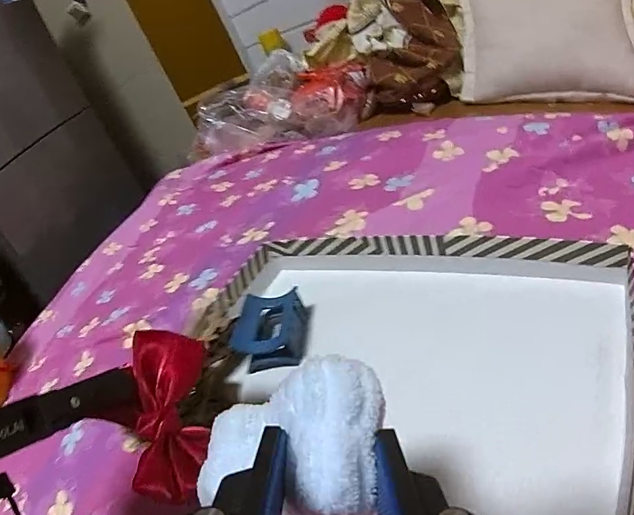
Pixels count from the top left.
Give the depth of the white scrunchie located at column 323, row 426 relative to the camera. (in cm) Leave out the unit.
10.7
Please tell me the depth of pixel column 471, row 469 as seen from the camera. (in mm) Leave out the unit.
191
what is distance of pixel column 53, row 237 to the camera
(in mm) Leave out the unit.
1175
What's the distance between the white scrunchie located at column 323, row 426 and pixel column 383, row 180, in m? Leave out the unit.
0.448
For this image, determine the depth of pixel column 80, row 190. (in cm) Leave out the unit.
126.8
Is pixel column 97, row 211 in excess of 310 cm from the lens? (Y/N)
N
